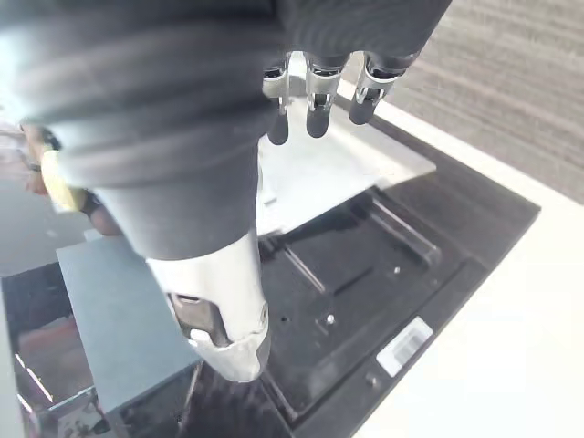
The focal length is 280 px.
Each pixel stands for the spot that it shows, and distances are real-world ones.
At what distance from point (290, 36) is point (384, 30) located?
2.3 cm

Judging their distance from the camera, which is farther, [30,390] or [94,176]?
[30,390]

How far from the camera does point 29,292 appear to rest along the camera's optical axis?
15.0 cm

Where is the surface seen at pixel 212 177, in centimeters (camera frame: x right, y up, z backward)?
(-1.3, 0.9, -4.9)

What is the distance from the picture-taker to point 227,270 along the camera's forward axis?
0.215 ft

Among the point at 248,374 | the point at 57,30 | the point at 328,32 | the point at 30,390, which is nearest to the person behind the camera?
the point at 57,30

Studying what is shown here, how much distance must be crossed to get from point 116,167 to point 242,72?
1.00 inches

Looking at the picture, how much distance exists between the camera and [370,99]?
0.472 ft

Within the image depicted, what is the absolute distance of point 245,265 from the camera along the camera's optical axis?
6.9cm

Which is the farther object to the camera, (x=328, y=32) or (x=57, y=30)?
(x=328, y=32)

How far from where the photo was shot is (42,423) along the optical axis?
0.347 feet

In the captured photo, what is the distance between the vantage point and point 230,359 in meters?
0.08

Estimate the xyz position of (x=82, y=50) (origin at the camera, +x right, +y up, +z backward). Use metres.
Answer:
(-0.024, 0.021, -0.033)

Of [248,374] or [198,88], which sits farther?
[248,374]

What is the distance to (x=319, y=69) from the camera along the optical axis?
0.413 ft

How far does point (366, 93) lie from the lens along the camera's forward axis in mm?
138

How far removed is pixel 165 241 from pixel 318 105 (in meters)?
0.14

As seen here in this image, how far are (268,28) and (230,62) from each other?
12 mm

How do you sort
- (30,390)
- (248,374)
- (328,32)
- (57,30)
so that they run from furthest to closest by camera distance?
(30,390) → (248,374) → (328,32) → (57,30)

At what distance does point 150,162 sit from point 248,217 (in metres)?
0.03

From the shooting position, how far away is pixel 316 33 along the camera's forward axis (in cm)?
5.6

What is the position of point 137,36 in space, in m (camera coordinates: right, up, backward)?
(-0.018, 0.024, -0.034)
